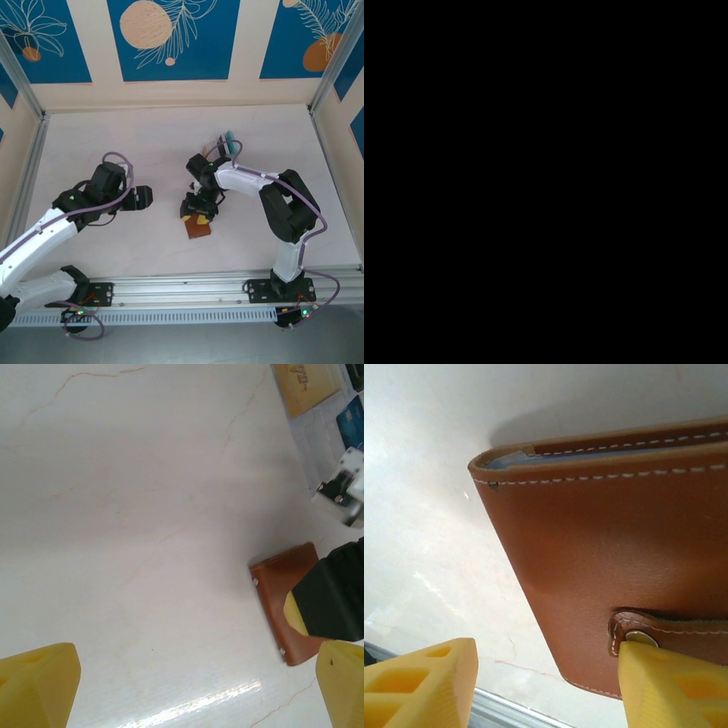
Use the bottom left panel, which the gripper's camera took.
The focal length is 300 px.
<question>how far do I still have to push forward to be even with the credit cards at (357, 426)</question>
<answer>Approx. 10.3 inches.</answer>
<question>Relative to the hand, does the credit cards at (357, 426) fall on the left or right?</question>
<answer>Right.</answer>
